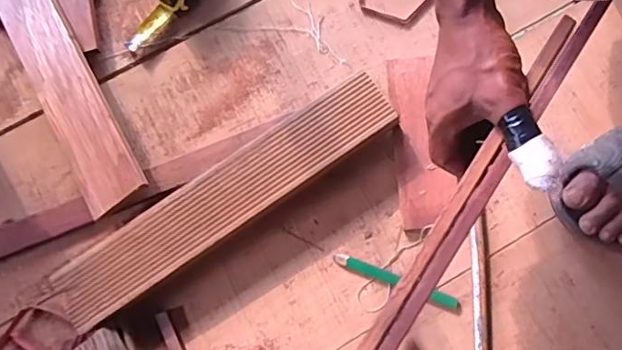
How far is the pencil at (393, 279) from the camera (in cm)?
54.6
